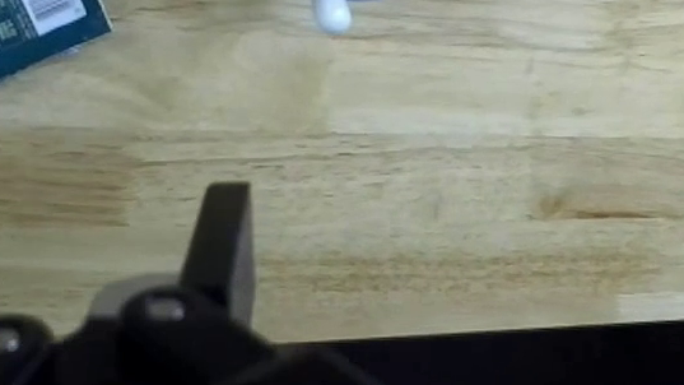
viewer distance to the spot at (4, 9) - 403 mm.
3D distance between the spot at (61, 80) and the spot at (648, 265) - 379 mm.
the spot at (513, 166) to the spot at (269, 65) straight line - 162 mm.
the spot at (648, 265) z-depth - 603 mm.
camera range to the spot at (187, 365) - 106 mm.
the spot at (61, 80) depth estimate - 449 mm.
